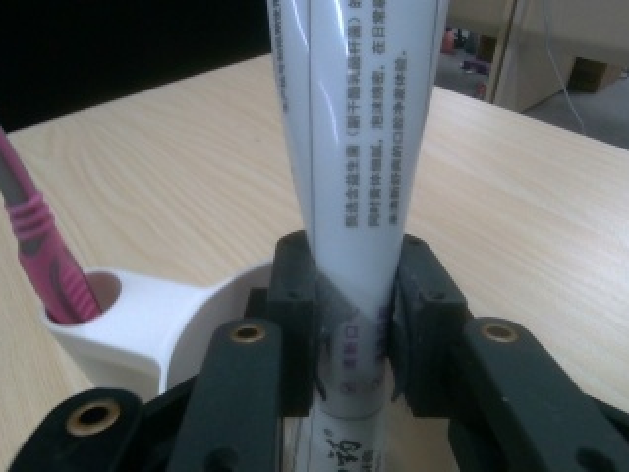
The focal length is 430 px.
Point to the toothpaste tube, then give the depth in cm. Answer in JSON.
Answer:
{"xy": [362, 148], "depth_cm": 7.3}

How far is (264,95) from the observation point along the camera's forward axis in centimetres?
44.4

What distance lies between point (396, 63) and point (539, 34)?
164.6 cm

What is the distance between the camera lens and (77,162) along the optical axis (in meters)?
0.358

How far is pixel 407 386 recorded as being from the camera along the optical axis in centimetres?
7.7

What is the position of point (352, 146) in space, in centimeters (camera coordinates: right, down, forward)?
(0.7, -1.5, 7.4)

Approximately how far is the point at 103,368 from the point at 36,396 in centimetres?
13.1

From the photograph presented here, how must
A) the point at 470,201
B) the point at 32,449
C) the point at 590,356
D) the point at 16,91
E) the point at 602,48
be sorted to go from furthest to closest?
the point at 602,48 > the point at 16,91 > the point at 470,201 > the point at 590,356 > the point at 32,449

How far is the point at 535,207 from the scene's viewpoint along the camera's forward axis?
0.289 meters

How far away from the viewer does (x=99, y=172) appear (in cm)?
34.4

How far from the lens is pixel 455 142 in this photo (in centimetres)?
35.9

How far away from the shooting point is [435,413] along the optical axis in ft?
0.252

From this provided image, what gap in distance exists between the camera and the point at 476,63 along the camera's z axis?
6.928 feet

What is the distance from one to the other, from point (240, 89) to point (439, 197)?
0.862ft

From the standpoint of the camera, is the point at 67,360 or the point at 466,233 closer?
the point at 67,360

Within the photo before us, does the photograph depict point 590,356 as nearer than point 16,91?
Yes

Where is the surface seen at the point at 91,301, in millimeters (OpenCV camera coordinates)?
(-58, 17, 110)

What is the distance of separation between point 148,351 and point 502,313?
0.186m

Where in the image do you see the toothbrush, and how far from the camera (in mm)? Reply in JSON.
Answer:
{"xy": [20, 211], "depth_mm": 90}
